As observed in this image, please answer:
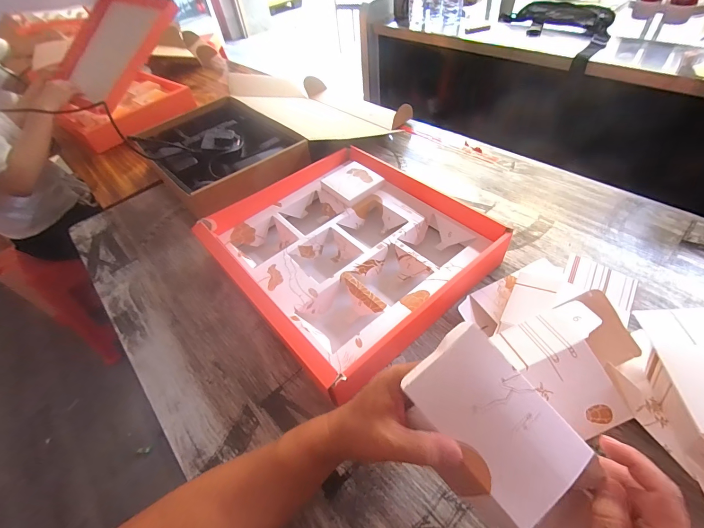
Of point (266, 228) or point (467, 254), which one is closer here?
point (467, 254)

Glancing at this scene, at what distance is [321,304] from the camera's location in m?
0.485

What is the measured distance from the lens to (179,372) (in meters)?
0.459

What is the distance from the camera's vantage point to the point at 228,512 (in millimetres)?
283

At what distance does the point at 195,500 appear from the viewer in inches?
11.60

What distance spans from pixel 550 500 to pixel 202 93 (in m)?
1.326

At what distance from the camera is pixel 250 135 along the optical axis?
33.23 inches

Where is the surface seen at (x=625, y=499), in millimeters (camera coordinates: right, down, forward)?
(208, 179, 257)

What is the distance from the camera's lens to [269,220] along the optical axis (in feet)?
1.988

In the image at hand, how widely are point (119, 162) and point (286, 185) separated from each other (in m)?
0.569

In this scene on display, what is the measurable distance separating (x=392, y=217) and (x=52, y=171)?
102.0cm

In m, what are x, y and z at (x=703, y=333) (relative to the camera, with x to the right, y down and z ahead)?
(0.354, 0.070, 0.340)

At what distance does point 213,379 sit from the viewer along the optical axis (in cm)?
44.8

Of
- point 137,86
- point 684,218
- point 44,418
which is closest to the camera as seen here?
point 684,218

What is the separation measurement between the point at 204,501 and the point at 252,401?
0.136m

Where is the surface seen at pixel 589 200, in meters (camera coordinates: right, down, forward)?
(0.424, -0.114, 0.602)

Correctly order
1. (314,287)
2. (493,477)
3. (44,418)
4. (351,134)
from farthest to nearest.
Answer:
(44,418), (351,134), (314,287), (493,477)

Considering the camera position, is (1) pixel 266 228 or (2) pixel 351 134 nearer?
(1) pixel 266 228

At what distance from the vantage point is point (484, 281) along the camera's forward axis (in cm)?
50.9

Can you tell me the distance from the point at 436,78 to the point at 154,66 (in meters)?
1.622

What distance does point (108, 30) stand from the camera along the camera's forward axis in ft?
3.505

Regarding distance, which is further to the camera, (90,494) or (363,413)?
(90,494)

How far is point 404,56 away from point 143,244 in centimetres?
211.9
